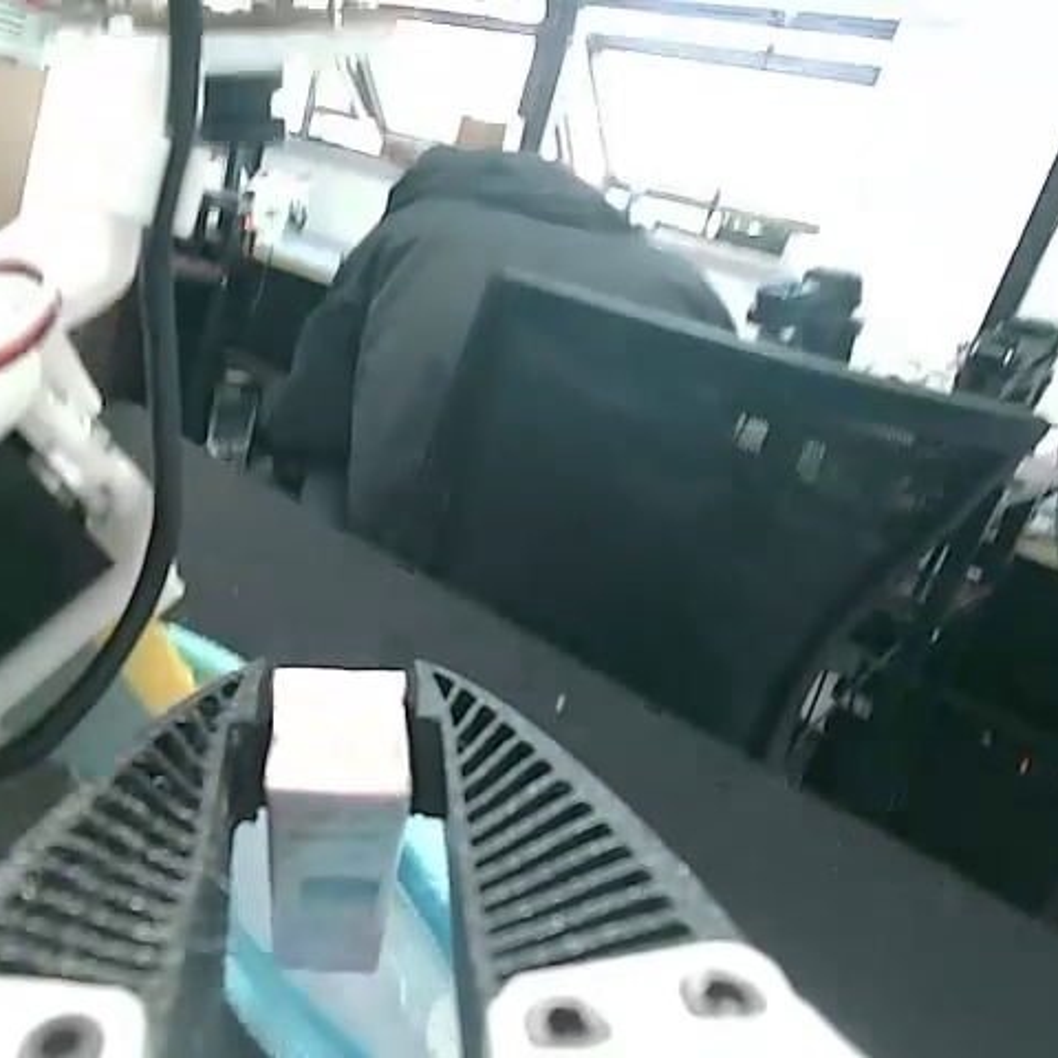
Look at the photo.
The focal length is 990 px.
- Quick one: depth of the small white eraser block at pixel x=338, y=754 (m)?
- ~0.121 m
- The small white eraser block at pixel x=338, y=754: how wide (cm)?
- ~1.6 cm
